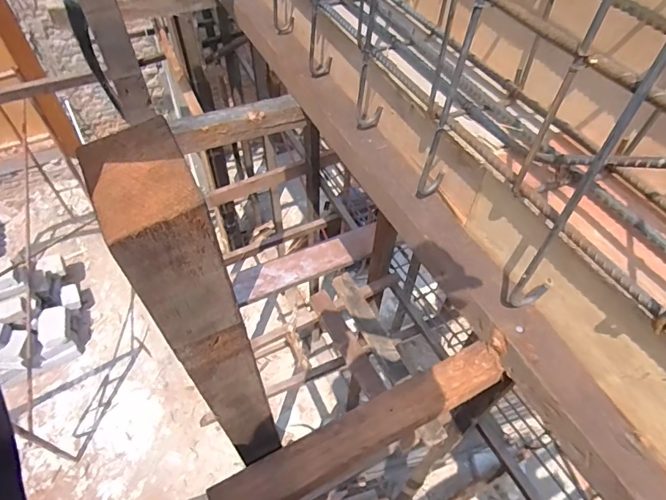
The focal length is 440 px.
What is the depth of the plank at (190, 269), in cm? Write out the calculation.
Opposite edges: (119, 130), (251, 463)
True size: about 26.9 cm
Size in the image = sqrt((251 - 119)^2 + (463 - 130)^2) = 358 px
Distance = focal length * true size / size in the image = 440 * 26.9 / 358 = 33.1 cm
